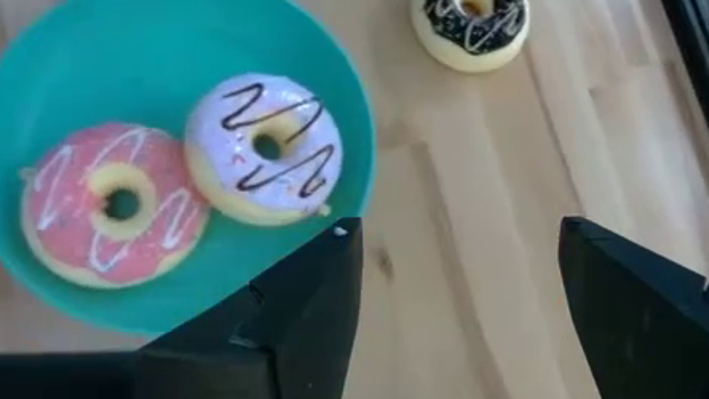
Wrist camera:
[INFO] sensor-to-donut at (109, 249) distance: 24.7cm
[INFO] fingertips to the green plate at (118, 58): 26.7cm
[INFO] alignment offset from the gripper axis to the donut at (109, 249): 16.2cm to the left, 7.3cm down
